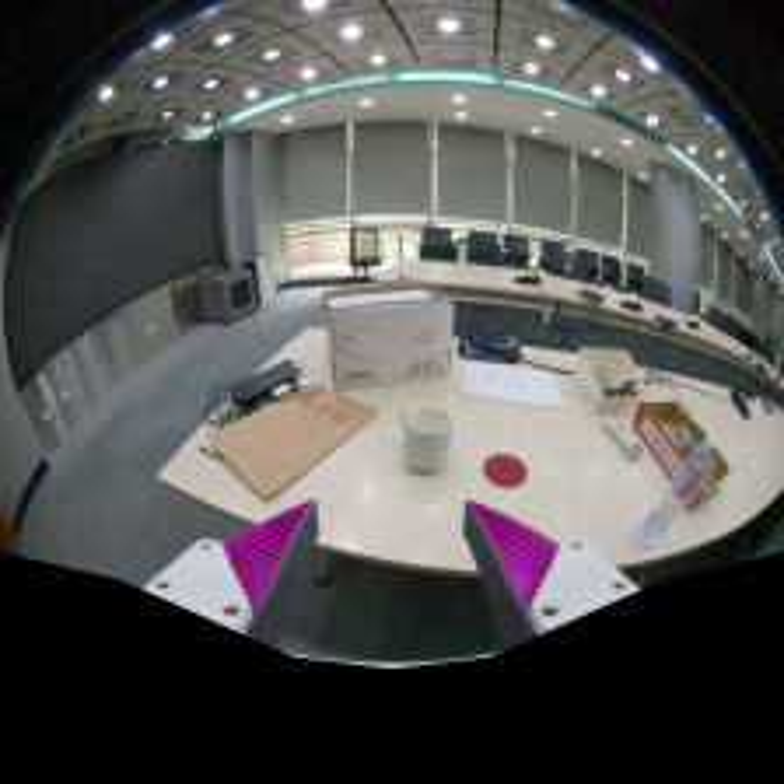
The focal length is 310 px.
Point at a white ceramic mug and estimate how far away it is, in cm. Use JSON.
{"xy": [428, 439], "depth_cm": 51.4}
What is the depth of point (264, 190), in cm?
367.0
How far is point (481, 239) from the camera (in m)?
4.265
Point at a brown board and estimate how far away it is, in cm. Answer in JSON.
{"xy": [288, 439], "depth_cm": 63.5}
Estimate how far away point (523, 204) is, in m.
4.370
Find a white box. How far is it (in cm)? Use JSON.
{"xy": [390, 337], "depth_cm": 74.9}
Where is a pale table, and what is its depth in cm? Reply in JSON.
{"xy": [351, 491], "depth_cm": 52.7}
